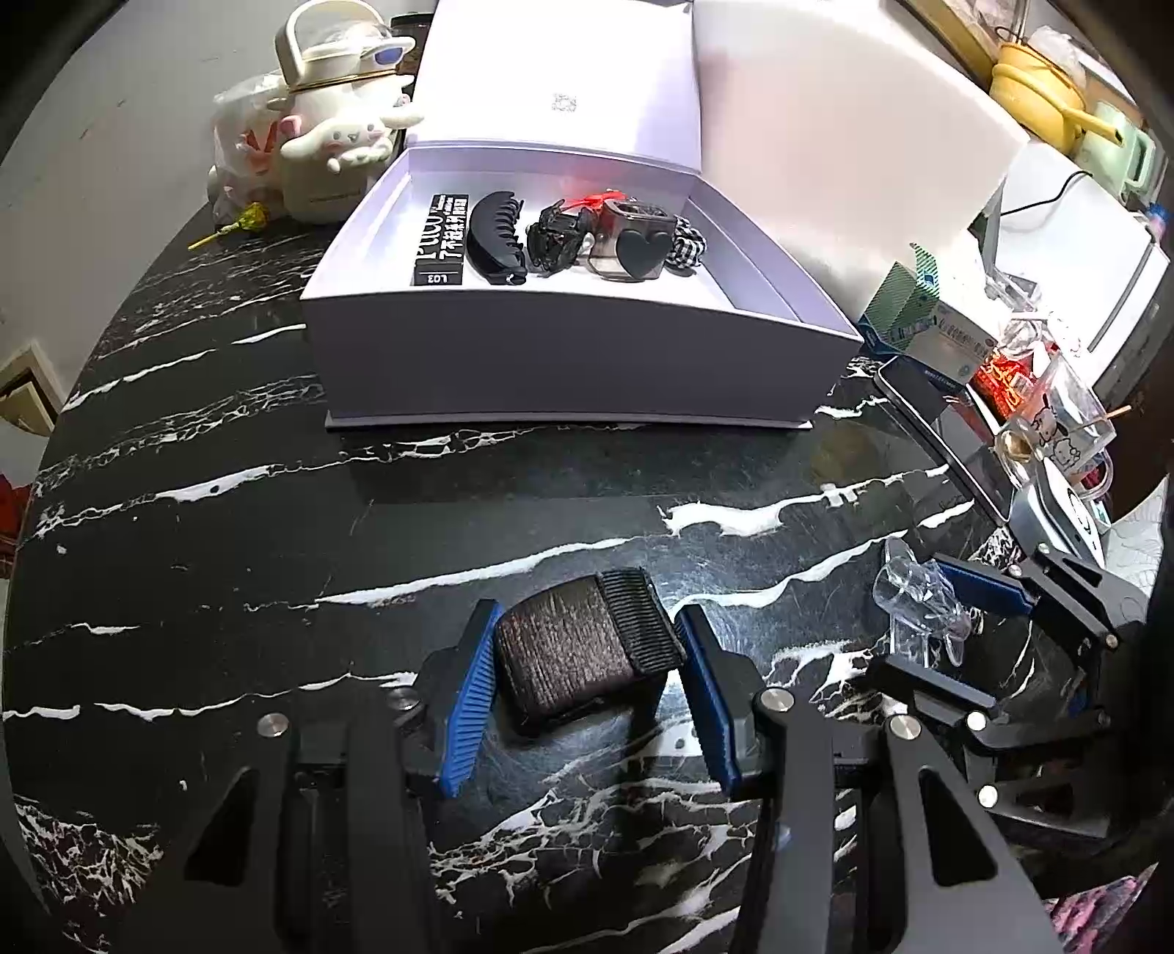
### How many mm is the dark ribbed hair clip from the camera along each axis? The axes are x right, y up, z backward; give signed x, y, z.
(0, -32, -87)

